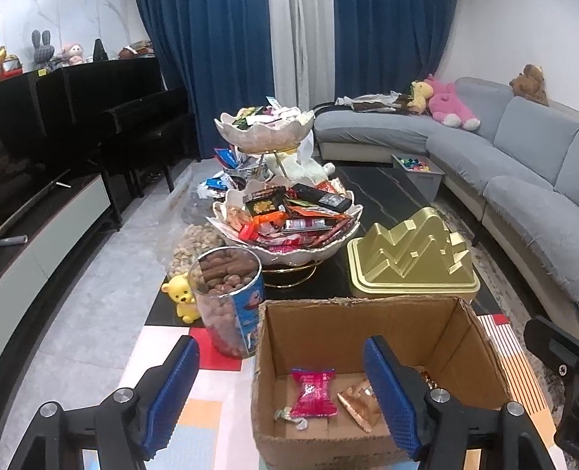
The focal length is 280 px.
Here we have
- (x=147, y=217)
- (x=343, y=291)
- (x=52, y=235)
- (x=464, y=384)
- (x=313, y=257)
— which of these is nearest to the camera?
(x=464, y=384)

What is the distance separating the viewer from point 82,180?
1294mm

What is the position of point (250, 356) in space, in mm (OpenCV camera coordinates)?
(-58, 182, 393)

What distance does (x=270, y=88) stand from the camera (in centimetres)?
224.7

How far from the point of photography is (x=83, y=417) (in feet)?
0.182

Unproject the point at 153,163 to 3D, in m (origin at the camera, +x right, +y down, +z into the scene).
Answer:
(-0.986, -0.546, 1.851)

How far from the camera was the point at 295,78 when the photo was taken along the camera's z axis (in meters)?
2.219

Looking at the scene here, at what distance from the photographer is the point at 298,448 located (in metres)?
0.171

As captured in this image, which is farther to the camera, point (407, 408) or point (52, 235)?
point (52, 235)

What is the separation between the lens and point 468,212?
5.025 ft

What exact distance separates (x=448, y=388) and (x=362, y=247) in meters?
0.235

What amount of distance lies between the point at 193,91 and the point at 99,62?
1.015 metres

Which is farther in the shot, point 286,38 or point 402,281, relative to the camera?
point 286,38

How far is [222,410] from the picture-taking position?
320mm

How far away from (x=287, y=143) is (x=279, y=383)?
405 mm

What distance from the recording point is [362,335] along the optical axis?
0.310m

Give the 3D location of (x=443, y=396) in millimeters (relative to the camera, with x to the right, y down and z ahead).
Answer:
(49, 48, 67)

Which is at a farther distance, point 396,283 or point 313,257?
point 313,257

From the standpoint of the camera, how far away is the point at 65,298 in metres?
1.059

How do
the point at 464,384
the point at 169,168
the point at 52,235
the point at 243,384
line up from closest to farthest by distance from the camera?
1. the point at 464,384
2. the point at 243,384
3. the point at 52,235
4. the point at 169,168

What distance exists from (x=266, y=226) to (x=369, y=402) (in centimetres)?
32.8

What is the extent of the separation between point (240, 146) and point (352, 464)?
519 millimetres

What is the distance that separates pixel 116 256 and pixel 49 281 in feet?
1.421
